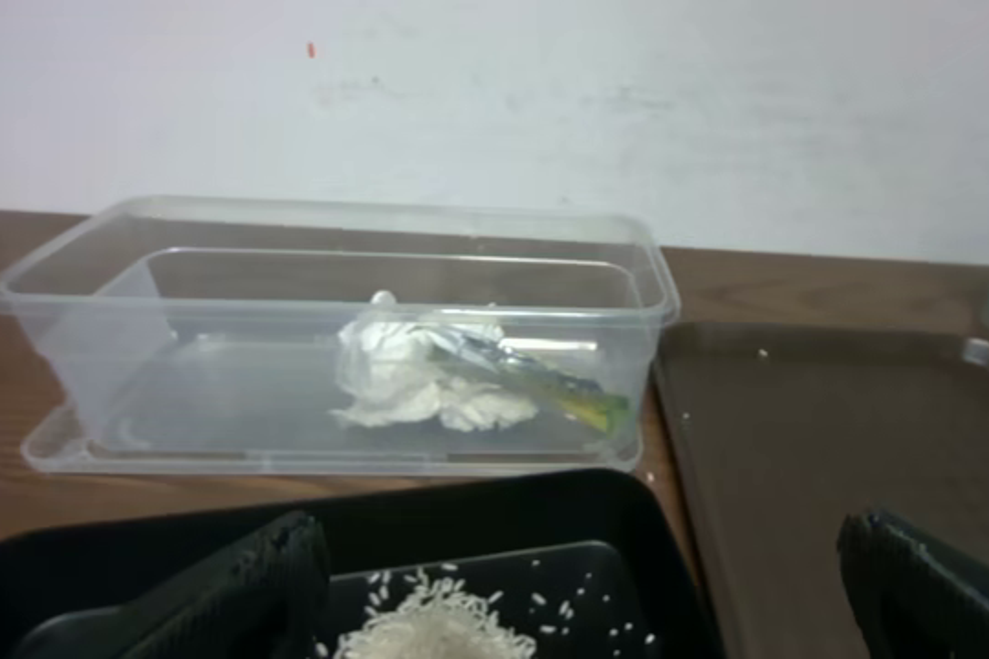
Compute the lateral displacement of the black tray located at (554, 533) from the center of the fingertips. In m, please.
It comes to 0.013 metres to the left.
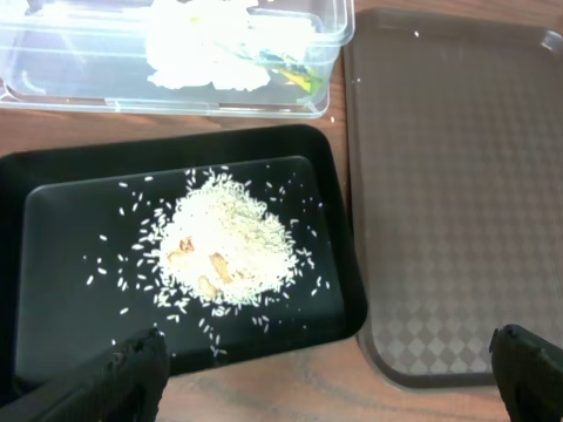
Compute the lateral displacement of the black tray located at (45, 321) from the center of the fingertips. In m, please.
It comes to 0.213 metres to the left.
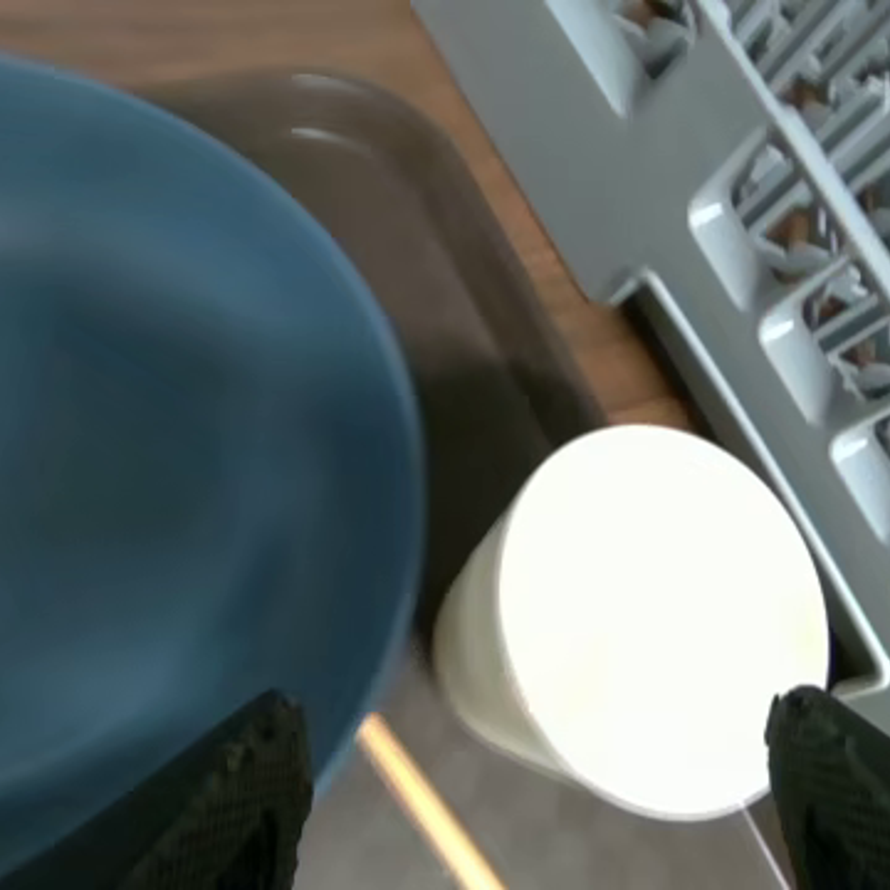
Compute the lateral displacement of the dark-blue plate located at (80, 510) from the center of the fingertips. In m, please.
It comes to 0.114 metres to the left.
